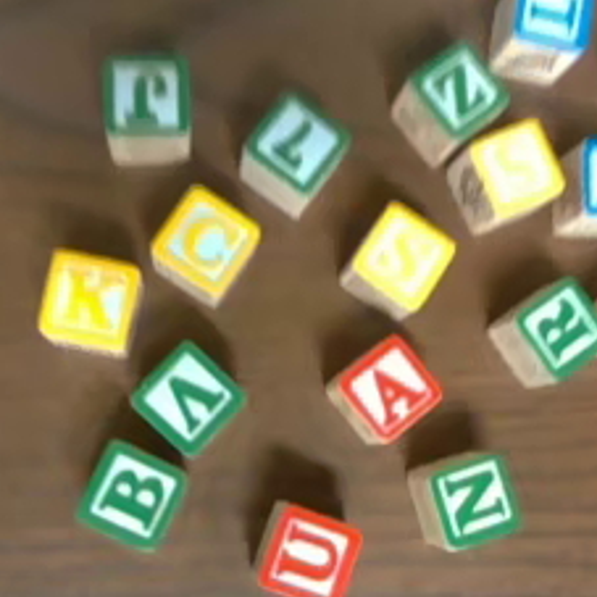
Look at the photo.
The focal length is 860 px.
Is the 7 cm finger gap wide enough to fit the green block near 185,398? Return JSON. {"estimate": true}
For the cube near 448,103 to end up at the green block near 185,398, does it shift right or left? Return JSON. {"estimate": "left"}
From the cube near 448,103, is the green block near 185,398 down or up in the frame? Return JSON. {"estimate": "down"}
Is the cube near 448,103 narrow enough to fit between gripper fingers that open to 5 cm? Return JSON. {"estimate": true}
